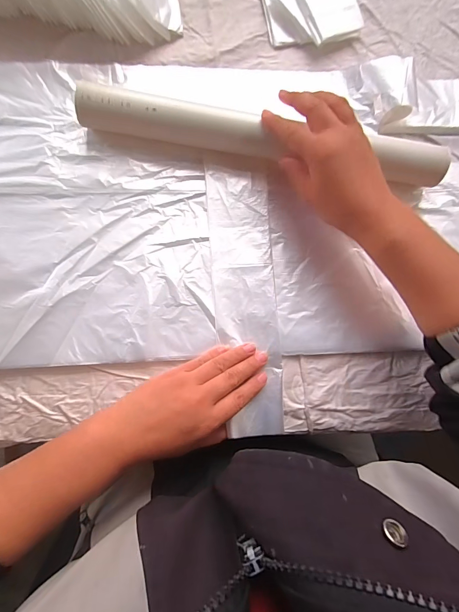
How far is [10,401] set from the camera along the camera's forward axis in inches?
11.97

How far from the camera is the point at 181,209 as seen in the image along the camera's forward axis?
335 millimetres

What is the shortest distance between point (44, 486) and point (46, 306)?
0.15 m

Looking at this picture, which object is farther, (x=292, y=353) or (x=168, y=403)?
(x=292, y=353)

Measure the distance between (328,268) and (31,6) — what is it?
40.9 centimetres

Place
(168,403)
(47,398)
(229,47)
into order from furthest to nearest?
(229,47)
(47,398)
(168,403)

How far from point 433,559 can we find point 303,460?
0.06 meters

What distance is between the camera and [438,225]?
355mm

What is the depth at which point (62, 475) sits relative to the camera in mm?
239

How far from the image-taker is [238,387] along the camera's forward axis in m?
0.30

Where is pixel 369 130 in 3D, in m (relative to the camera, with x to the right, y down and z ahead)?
(0.153, -0.191, 0.362)

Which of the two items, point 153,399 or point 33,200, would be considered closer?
point 153,399

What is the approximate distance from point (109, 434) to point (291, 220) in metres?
0.26

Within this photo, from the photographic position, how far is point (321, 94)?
0.979 ft

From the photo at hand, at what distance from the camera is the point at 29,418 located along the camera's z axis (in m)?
0.31

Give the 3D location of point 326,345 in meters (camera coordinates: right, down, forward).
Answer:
(0.096, 0.039, 0.332)

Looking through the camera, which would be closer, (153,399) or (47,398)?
(153,399)

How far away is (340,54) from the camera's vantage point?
383mm

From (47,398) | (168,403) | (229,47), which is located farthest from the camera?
(229,47)

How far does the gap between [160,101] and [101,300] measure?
0.638 feet

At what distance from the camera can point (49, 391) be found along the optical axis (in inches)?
12.14

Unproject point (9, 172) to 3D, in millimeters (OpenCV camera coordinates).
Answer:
(-215, -131, 318)

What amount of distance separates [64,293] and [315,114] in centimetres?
28.0
